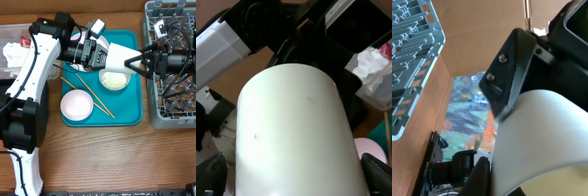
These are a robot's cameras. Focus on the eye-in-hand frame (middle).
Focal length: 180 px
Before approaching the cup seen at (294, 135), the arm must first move 0.1 cm to the right and 2.2 cm up.
